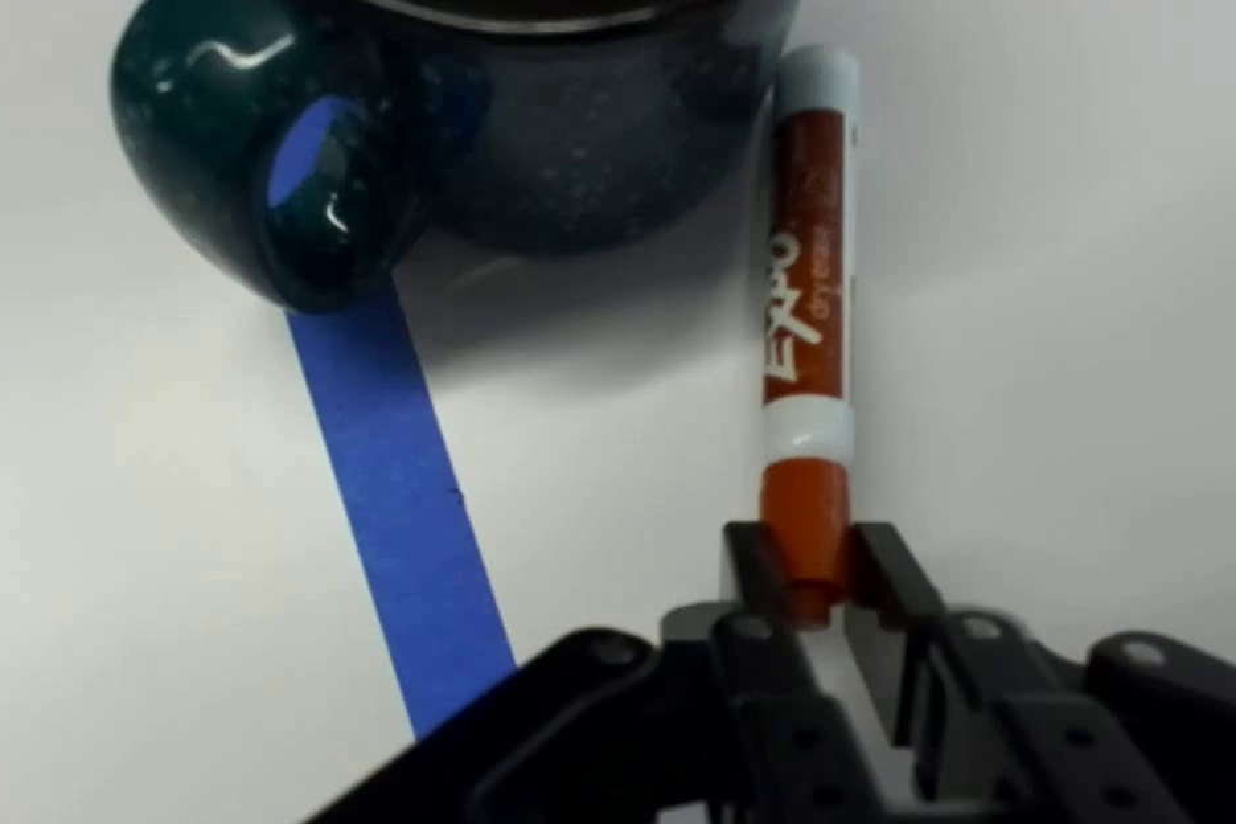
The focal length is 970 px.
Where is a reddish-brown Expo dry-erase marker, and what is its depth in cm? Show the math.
Location: (809, 303)
Edges: (765, 336), (849, 339)
Size in pixels = √((849 - 765)² + (339 - 336)²) = 84 px
True size ≈ 1.6 cm
Depth = focal length × true size / size in pixels = 970 × 1.6 / 84 = 18.5 cm
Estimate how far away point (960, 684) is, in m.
0.113
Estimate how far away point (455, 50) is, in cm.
12.9
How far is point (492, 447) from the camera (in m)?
0.204
